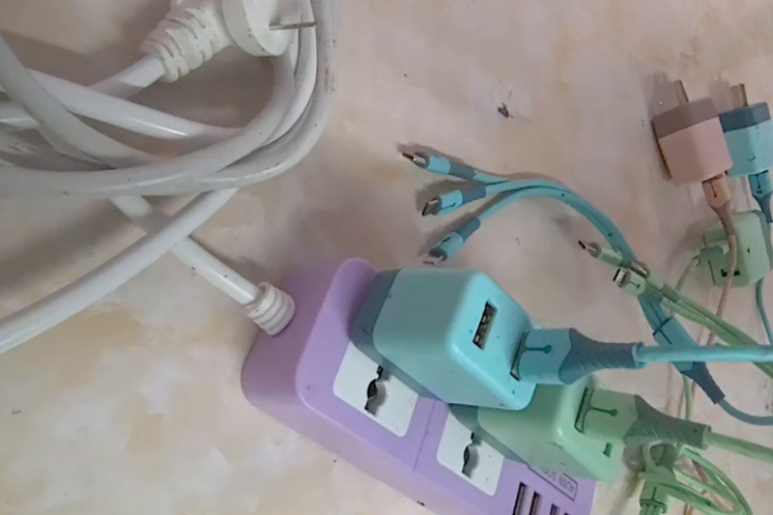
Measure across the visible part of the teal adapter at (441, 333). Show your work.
Physical size ≈ 4.9 cm
Opposite edges: (358, 322), (519, 345)
Apparent size = sqrt((519 - 358)^2 + (345 - 322)^2) = 163 px
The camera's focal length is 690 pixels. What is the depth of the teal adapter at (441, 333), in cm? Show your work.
Distance from the camera = focal length * physical size / apparent size = 690 * 4.9 / 163 = 20.7 cm
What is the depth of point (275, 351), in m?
0.219
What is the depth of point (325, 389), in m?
0.212
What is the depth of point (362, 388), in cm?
22.1
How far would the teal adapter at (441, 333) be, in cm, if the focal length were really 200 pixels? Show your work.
Distance from the camera = focal length * physical size / apparent size = 200 * 4.9 / 163 = 6.0 cm
